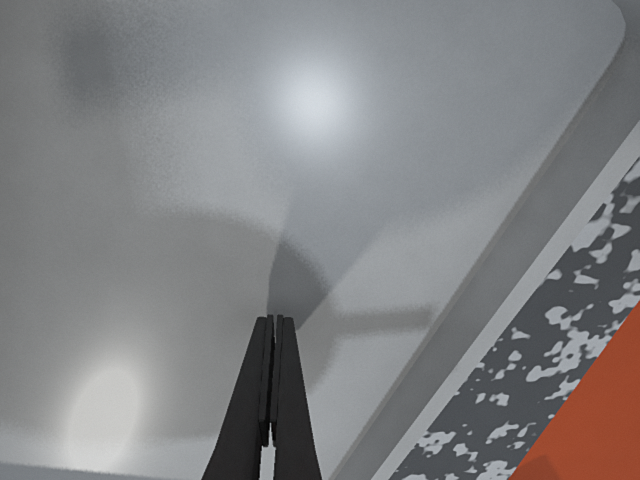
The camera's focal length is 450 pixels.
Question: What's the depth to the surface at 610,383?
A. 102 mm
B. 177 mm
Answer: B

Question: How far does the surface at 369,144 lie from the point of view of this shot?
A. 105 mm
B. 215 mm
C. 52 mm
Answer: A

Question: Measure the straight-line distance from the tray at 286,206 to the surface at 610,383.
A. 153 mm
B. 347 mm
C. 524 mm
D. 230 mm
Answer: A

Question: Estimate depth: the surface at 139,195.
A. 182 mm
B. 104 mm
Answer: B

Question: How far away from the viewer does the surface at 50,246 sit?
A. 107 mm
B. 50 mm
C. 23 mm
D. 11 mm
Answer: A

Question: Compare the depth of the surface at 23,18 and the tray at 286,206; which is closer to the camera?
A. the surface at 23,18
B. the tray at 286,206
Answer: A

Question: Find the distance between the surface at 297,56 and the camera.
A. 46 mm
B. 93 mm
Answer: B

